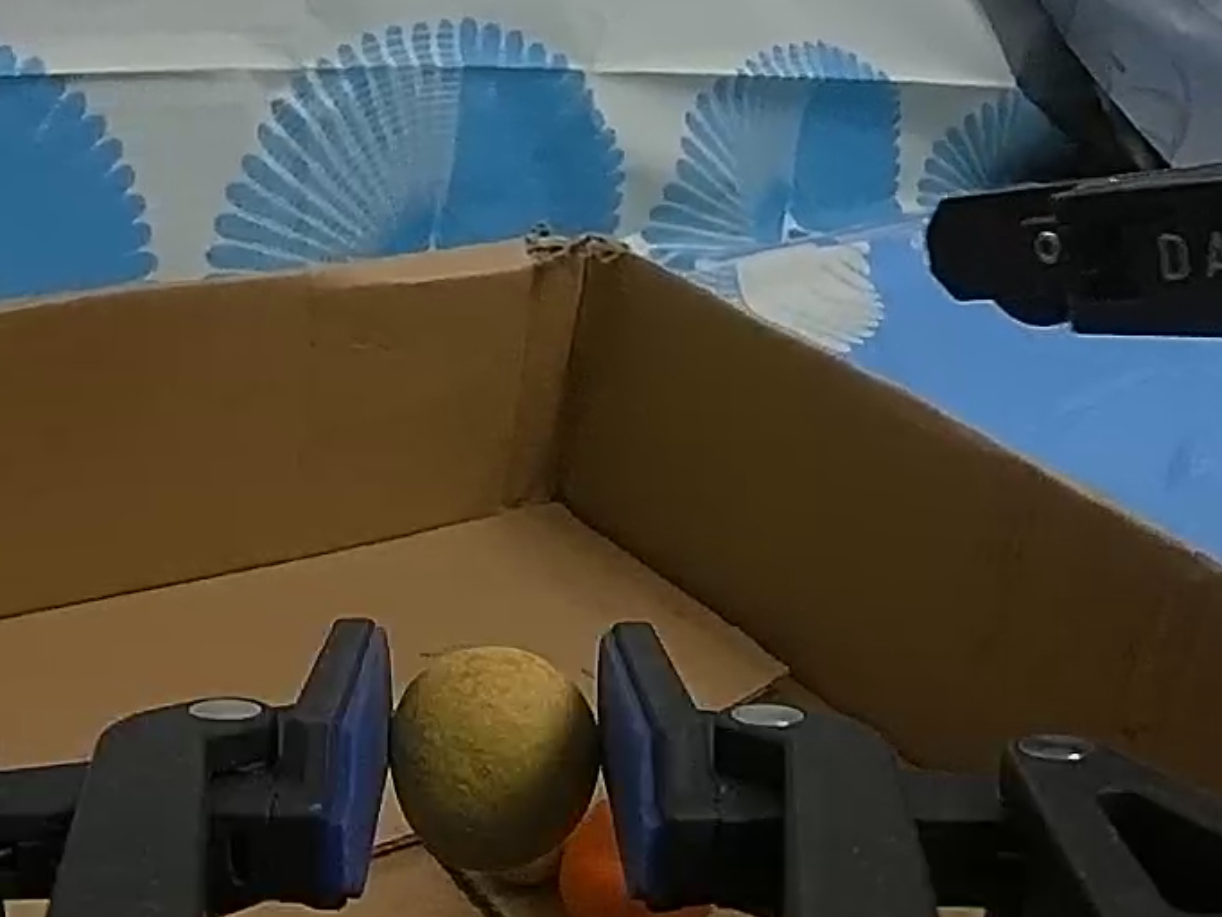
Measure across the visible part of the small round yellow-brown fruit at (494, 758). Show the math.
Real size ≈ 2.4 cm
Endpoints: (494, 646), (494, 873)
Size in pixels = 873 − 646 = 227 px
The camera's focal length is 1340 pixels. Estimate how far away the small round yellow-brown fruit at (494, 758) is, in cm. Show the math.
Distance = focal length × real size / size in pixels = 1340 × 2.4 / 227 = 14.2 cm
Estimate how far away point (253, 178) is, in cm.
67.2
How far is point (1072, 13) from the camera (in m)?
1.03
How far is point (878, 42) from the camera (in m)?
0.94
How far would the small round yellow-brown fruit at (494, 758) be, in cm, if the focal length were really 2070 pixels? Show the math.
Distance = focal length × real size / size in pixels = 2070 × 2.4 / 227 = 21.9 cm
